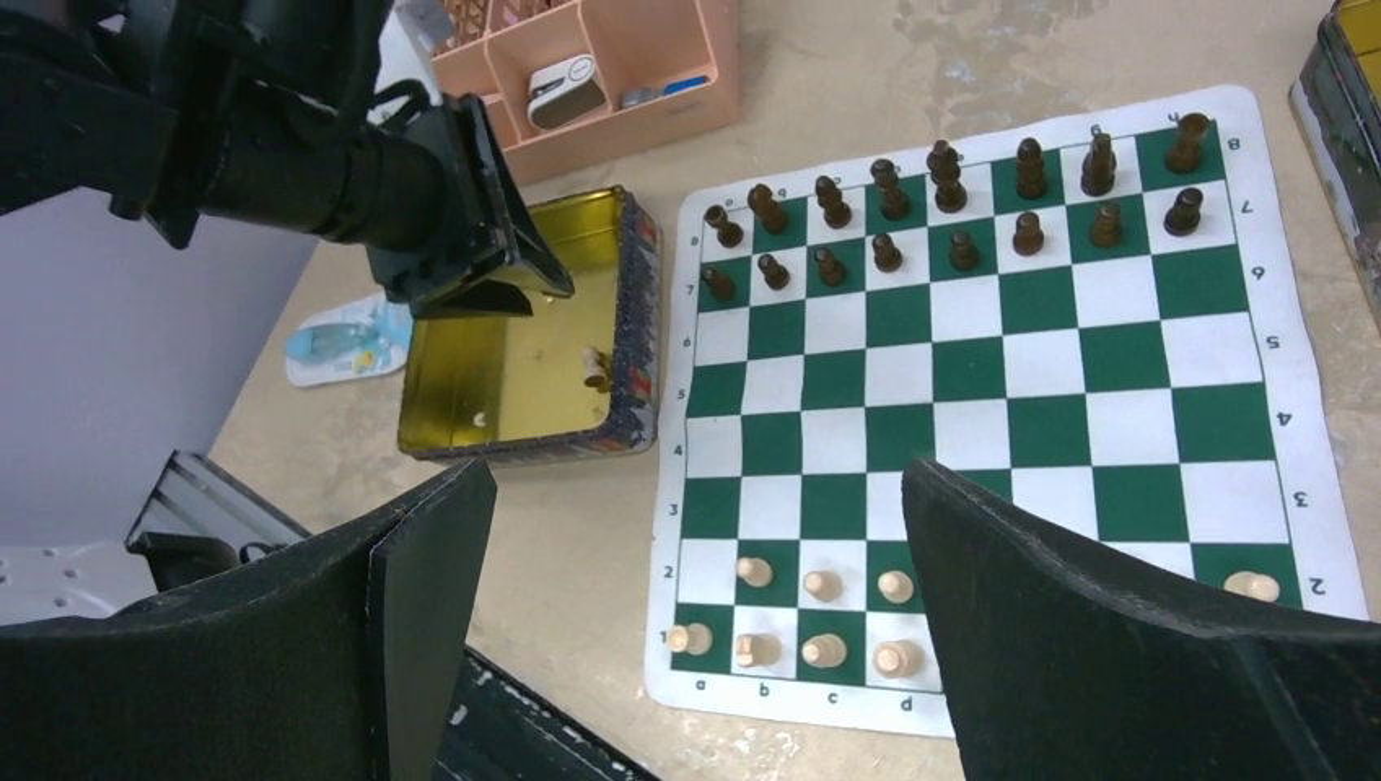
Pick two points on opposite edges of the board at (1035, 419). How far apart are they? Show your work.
Real size: about 33.7 cm
Opposite edges: (659, 496), (1315, 362)
Size in the image = sqrt((1315 - 659)^2 + (496 - 362)^2) = 670 px
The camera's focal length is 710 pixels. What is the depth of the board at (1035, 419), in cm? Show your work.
Depth = focal length * real size / size in the image = 710 * 33.7 / 670 = 35.7 cm
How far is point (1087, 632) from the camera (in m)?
0.08
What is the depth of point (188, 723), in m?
0.06
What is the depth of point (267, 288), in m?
0.68
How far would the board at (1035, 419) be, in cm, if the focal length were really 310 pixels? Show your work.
Depth = focal length * real size / size in the image = 310 * 33.7 / 670 = 15.6 cm
